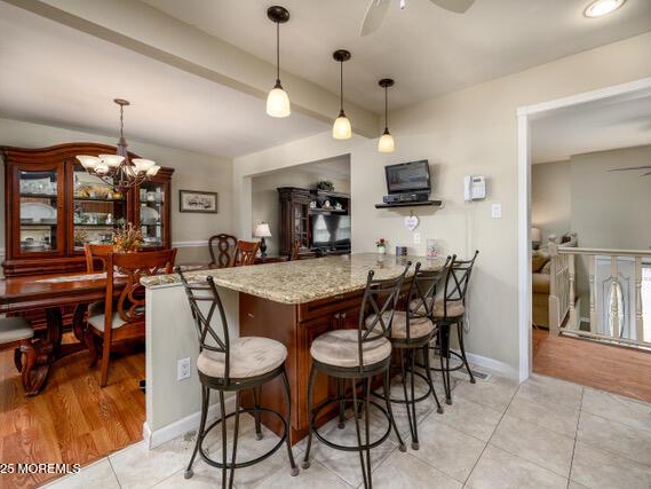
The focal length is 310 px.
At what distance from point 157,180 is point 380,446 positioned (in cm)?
429

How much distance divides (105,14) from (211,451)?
2.33m

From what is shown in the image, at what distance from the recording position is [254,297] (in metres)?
1.92

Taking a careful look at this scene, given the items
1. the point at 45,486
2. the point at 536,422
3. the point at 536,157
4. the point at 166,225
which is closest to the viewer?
the point at 45,486

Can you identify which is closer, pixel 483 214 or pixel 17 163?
pixel 483 214

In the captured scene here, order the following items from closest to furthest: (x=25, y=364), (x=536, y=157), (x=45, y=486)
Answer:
(x=45, y=486) → (x=25, y=364) → (x=536, y=157)

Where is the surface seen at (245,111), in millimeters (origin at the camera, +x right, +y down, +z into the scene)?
(-842, -1408, 3373)

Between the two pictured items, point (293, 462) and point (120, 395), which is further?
point (120, 395)

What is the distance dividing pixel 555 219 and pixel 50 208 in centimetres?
816

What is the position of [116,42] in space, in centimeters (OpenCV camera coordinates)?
(-114, -111, 177)

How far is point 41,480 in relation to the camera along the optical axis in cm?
156

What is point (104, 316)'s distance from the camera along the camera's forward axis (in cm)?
244

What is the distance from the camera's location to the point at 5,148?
342 centimetres

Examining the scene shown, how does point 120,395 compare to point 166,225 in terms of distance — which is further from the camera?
point 166,225

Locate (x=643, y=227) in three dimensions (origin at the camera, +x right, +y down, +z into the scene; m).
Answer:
(5.01, -0.27, 4.77)

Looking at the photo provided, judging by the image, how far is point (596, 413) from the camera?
1968 millimetres

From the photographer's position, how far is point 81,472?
1.60m

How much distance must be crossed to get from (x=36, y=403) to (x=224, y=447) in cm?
180

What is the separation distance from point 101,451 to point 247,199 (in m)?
4.15

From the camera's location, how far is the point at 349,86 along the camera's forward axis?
276 centimetres

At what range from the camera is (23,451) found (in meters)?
1.76

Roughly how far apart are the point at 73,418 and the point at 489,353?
10.0ft

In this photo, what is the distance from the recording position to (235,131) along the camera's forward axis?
4023mm
